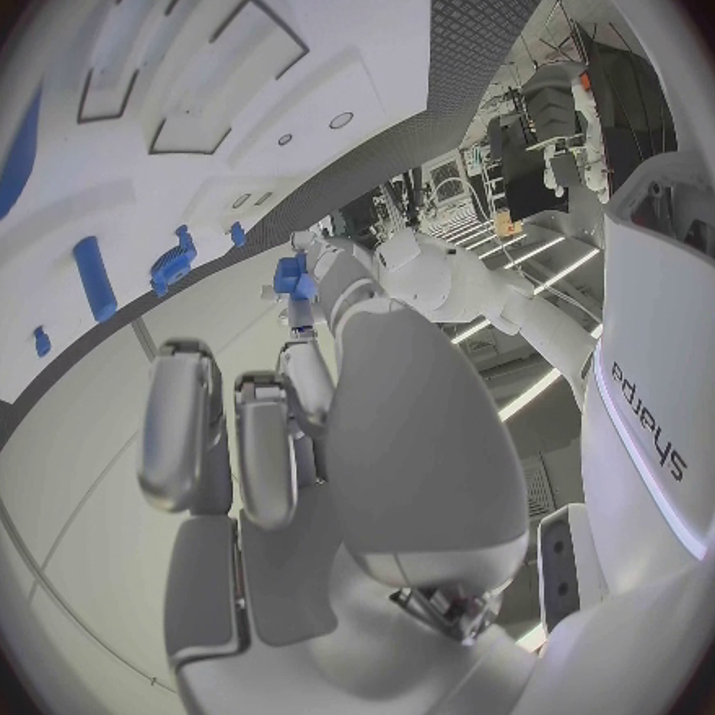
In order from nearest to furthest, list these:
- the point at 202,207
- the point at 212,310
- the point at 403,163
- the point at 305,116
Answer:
the point at 305,116 < the point at 202,207 < the point at 403,163 < the point at 212,310

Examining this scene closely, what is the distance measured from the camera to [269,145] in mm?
129

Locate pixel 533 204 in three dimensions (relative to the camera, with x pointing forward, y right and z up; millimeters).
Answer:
(1911, 2145, 1461)

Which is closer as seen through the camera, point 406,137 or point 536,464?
point 406,137

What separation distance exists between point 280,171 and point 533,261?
3.66m

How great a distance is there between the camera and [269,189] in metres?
0.21

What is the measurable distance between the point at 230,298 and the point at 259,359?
30.9 cm

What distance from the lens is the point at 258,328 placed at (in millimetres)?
1126

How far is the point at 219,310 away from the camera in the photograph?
94.6 centimetres

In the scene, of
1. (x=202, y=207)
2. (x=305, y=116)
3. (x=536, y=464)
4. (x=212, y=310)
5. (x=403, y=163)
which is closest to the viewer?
(x=305, y=116)

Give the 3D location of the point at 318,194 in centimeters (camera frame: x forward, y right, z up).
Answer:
(37.5, -7.5, 25.2)

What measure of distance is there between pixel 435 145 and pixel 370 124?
0.29 m

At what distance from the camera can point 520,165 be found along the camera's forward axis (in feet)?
5.31

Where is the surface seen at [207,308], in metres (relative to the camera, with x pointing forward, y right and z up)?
(0.900, -0.719, 0.184)

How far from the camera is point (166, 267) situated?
189 mm

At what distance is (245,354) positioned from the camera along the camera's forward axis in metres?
1.08

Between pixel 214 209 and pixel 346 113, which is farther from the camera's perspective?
pixel 214 209

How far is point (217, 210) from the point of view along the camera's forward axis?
0.18m

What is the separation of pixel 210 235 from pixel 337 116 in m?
0.20

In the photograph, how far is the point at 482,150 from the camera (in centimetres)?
202.7

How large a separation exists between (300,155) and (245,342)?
105.1cm

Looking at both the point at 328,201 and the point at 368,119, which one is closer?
the point at 368,119

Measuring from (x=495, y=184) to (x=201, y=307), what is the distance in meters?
3.50
